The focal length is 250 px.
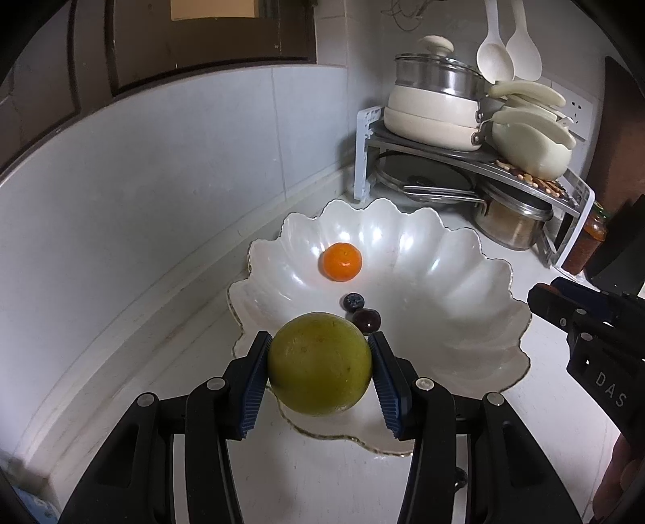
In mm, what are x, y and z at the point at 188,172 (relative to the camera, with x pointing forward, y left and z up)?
(209, 132, 101)

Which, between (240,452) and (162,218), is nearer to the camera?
(240,452)

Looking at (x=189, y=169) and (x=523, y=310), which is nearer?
(x=523, y=310)

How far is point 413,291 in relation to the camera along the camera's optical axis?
0.902ft

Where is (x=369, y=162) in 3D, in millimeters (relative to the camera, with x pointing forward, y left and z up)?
(384, -84, 188)

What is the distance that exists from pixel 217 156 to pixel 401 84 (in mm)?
291

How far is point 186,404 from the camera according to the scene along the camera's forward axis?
0.061 m

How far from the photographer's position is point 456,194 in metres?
0.337

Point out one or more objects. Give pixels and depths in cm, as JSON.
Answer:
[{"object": "scalloped white ceramic bowl", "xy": [464, 258], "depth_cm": 26.1}, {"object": "round yellow-green fruit", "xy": [319, 364], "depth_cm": 8.5}]

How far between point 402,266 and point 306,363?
242 millimetres

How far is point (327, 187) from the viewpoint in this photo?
0.407 m

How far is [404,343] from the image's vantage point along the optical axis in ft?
0.753

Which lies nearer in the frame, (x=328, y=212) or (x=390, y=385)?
(x=390, y=385)

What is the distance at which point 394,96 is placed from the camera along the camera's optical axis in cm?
29.8

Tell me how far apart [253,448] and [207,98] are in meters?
0.328

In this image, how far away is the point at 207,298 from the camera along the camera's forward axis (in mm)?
279

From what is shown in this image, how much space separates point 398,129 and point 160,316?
0.405 metres

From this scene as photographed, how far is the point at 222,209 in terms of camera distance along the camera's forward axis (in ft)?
0.877
